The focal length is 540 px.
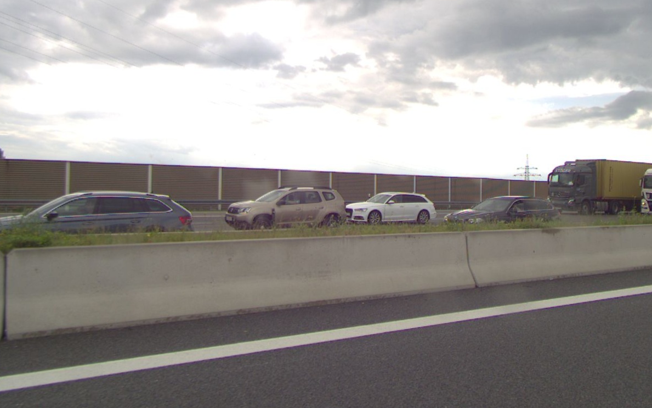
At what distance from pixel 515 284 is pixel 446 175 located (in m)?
46.8

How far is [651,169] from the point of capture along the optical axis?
39145mm

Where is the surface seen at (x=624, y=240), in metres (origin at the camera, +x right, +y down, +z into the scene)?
(5.68, 0.67, 10.37)

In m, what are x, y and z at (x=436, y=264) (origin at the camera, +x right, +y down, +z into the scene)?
(1.59, 0.84, 7.83)

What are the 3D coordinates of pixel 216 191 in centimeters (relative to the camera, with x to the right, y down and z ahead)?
(-782, -86, 3859)

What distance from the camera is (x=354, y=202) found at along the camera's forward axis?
19659 mm

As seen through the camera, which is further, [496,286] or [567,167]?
[567,167]

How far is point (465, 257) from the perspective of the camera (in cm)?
816

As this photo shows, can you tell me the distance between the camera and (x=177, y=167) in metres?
36.9

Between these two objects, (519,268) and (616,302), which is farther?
(519,268)

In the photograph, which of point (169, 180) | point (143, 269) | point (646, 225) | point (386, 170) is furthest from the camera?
point (386, 170)

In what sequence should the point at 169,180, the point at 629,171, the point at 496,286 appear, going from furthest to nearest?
the point at 629,171 → the point at 169,180 → the point at 496,286

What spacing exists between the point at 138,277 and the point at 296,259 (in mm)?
1875

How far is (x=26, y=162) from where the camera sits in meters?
32.0

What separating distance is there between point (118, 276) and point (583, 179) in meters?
39.9

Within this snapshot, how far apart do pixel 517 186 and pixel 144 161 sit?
42489 mm

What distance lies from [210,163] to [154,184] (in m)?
4.21

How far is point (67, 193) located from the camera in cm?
3323

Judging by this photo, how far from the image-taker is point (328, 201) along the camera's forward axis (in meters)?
19.2

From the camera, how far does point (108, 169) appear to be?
3447 cm

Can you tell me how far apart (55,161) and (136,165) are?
474 cm

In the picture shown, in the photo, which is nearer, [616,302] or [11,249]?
[11,249]

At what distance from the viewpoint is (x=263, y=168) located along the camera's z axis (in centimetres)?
4079
